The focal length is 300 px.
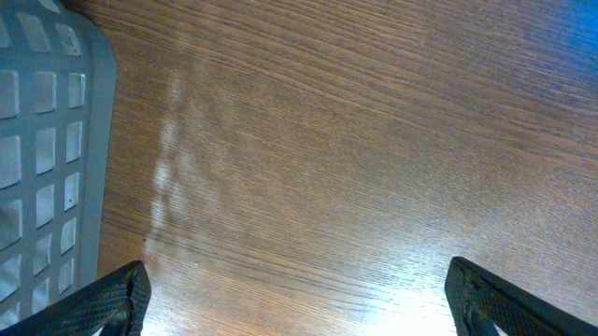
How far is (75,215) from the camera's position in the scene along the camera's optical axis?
22.5cm

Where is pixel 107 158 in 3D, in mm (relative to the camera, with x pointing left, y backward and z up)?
(165, -258, 10)

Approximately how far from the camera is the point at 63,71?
17.8 centimetres

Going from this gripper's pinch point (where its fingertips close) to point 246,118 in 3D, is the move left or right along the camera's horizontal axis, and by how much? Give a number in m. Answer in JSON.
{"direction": "left", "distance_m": 0.041}

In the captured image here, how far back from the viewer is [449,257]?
0.24 metres

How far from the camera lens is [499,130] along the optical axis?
0.21 m

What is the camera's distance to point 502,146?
0.21m

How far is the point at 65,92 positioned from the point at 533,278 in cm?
36.0

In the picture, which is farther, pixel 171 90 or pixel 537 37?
pixel 171 90

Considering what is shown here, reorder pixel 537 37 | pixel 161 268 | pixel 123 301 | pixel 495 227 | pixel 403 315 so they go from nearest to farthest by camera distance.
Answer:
1. pixel 123 301
2. pixel 537 37
3. pixel 495 227
4. pixel 403 315
5. pixel 161 268

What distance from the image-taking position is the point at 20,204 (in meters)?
0.17

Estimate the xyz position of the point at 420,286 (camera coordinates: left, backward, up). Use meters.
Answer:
(-0.100, -0.252, -0.098)

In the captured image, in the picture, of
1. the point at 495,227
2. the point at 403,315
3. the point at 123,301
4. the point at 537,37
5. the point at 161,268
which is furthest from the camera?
the point at 161,268

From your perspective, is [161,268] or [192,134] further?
[161,268]

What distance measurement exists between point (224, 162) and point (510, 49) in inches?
8.59

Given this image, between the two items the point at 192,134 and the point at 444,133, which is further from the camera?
the point at 192,134

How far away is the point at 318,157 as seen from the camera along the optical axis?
9.21 inches

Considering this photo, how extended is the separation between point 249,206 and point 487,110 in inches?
7.54

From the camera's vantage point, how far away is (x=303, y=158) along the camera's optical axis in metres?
0.24

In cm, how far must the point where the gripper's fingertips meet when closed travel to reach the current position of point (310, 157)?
14.6

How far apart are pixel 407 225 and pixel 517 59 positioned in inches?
5.41

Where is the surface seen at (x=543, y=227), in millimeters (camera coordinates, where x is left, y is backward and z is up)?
(-183, -226, -44)

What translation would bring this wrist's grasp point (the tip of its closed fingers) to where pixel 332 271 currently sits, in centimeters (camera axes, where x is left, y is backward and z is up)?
(-2.8, -16.4, -5.4)

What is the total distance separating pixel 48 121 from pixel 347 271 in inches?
9.23

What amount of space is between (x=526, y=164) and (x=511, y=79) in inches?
2.44

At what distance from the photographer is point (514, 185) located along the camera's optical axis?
8.69 inches

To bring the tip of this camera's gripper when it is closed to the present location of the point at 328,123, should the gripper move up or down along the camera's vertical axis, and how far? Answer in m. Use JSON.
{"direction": "up", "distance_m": 0.068}
